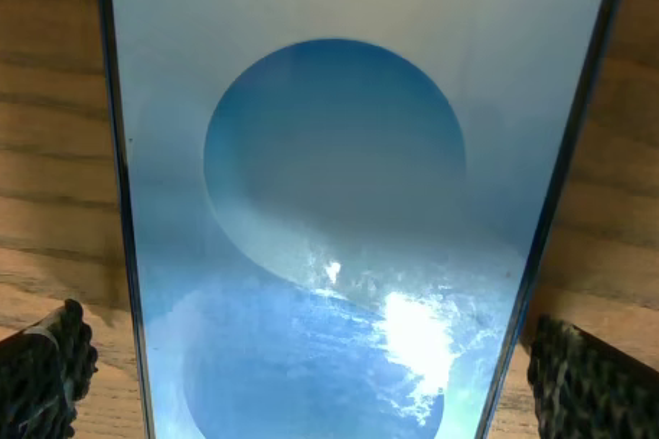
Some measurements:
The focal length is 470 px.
the phone at (354,58) sideways correction (centimeters; count right as positive): 0.7
